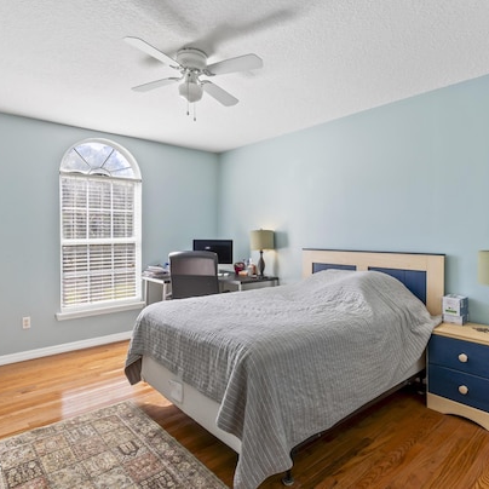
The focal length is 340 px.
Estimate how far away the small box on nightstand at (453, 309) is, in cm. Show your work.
Opposite edges: (455, 294), (455, 324)
Actual size ≈ 23.5 cm
Apparent size = 324 - 294 = 30 px
Distance from the camera = focal length · actual size / apparent size = 340 · 23.5 / 30 = 266.3 cm
